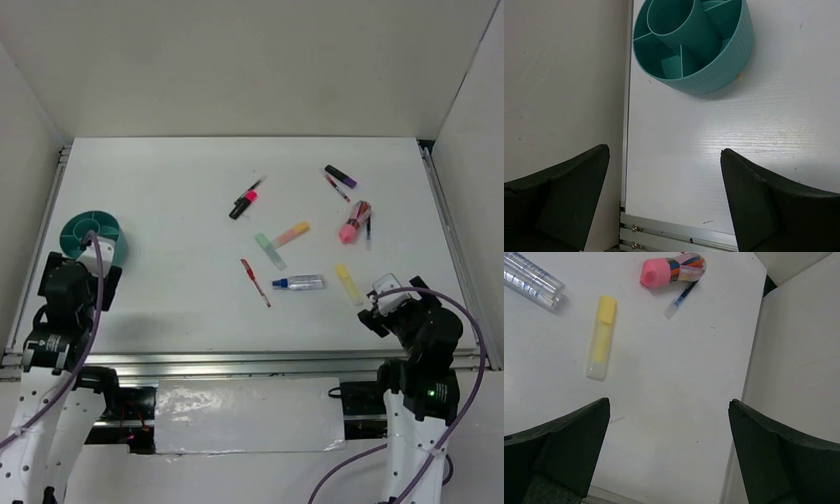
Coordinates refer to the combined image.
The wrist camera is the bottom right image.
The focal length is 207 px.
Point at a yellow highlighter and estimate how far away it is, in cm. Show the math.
Pixel: (601, 338)
Opposite edges: (594, 379), (609, 296)
Size in the image = √((609 − 594)² + (379 − 296)²) = 84 px
Real size ≈ 11.6 cm
Distance from the camera = focal length × real size / size in the image = 207 × 11.6 / 84 = 28.6 cm
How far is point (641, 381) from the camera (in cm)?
29.6
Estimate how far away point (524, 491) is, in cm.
6.9
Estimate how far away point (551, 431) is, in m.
0.09
